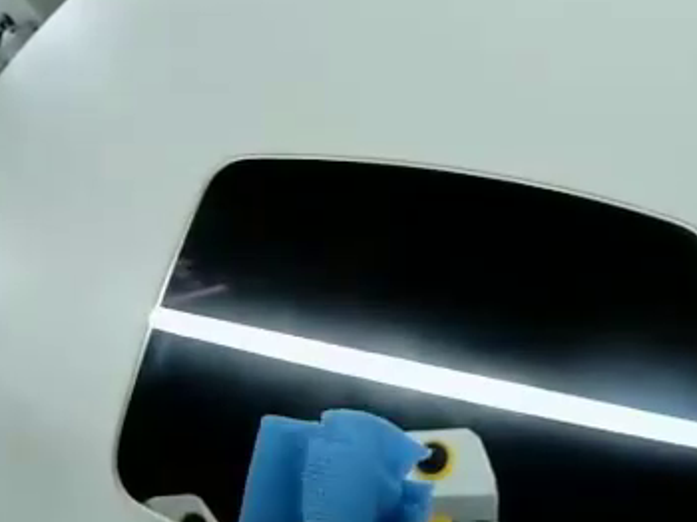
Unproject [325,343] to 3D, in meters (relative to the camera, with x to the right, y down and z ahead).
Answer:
(-0.008, 0.029, 0.144)

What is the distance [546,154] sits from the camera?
16.8 centimetres

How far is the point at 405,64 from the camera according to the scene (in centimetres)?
20.9

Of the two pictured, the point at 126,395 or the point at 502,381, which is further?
the point at 126,395

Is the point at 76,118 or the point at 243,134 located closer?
the point at 243,134

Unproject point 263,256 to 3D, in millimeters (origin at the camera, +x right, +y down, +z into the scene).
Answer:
(-33, -2, 165)

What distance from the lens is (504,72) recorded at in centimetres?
19.5

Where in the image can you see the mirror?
(451, 307)

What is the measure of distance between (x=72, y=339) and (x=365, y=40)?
0.229 meters

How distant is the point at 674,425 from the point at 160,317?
20.5 centimetres

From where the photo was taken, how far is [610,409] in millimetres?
115

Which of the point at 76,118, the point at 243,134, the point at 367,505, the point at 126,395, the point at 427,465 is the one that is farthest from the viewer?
the point at 76,118

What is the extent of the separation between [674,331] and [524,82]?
0.137 metres

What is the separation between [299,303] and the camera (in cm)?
15.3

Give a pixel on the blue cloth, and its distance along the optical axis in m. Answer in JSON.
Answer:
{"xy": [329, 479], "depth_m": 0.098}

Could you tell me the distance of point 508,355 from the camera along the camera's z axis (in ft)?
0.427

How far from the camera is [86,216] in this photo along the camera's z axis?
0.211 meters

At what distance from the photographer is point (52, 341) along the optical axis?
177 mm

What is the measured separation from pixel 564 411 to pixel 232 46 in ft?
0.917
